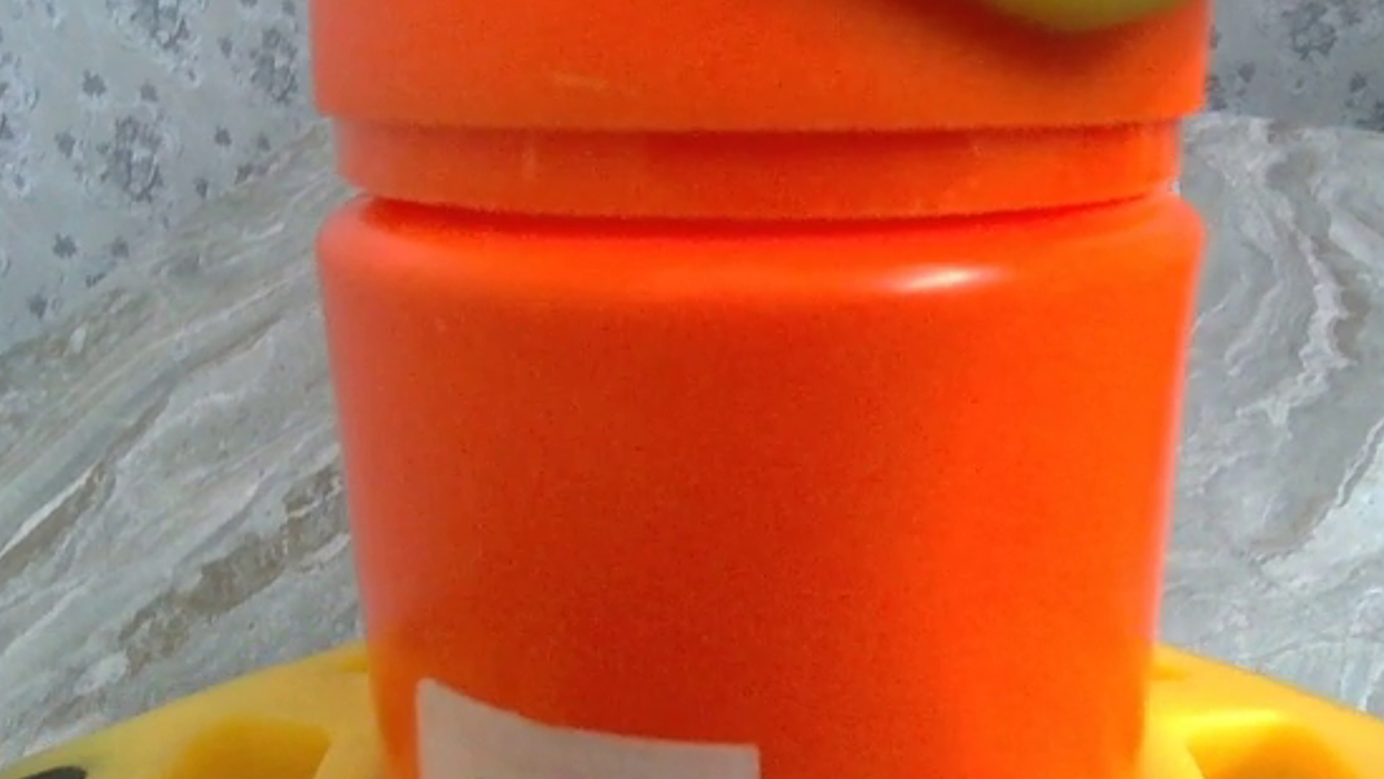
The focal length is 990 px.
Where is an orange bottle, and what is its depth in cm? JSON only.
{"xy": [762, 271], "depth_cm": 4.3}
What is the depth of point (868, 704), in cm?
4.8
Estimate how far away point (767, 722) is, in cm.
4.8
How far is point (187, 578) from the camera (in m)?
0.369
